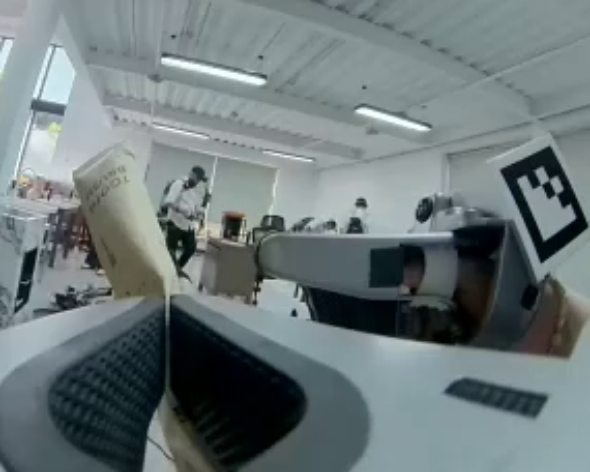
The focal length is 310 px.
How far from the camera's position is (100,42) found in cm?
267.7

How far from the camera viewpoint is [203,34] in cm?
265.6

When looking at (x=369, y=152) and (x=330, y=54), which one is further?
(x=369, y=152)

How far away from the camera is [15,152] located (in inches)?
65.45

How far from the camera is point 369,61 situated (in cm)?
314.5

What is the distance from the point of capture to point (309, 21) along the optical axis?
7.129 feet

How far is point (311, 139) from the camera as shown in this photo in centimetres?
535.0

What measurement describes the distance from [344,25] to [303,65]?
1070mm

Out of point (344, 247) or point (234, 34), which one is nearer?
point (344, 247)

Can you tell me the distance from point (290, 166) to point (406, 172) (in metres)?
1.922

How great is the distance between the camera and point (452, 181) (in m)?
5.119

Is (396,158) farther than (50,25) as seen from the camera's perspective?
Yes

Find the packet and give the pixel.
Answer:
(123, 218)

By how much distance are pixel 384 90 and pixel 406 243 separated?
13.668 ft

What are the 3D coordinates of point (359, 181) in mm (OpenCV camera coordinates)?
(1134, -914, 5707)

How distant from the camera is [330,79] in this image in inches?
142.85

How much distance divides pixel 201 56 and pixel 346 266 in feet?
12.355

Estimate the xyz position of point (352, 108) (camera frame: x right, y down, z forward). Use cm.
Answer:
(91.9, -177.0, 449.5)
